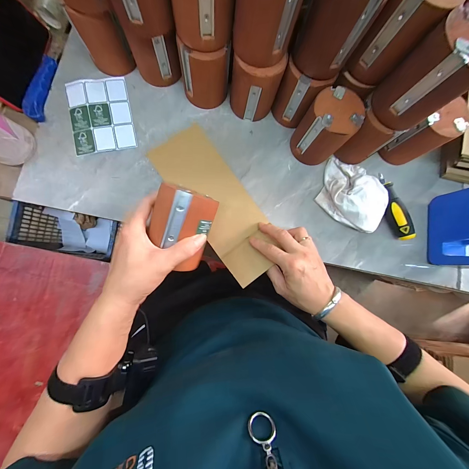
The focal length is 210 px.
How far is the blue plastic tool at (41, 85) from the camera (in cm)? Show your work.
Edge pixels: (46, 55), (31, 119)
Actual span across the line of sight ≈ 11.2 cm
Apparent span = sqrt((46 - 31)^2 + (119 - 55)^2) = 66 px
Distance from the camera = focal length * actual span / apparent span = 210 * 11.2 / 66 = 35.6 cm
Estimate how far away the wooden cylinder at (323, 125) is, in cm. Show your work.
Edge pixels: (351, 90), (303, 163)
Actual span across the line of sight ≈ 14.7 cm
Apparent span = sqrt((351 - 303)^2 + (163 - 90)^2) = 87 px
Distance from the camera = focal length * actual span / apparent span = 210 * 14.7 / 87 = 35.5 cm
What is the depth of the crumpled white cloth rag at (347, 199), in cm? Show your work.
Edge pixels: (323, 176), (388, 203)
Actual span across the line of sight ≈ 12.6 cm
Apparent span = sqrt((388 - 323)^2 + (203 - 176)^2) = 70 px
Distance from the camera = focal length * actual span / apparent span = 210 * 12.6 / 70 = 37.8 cm
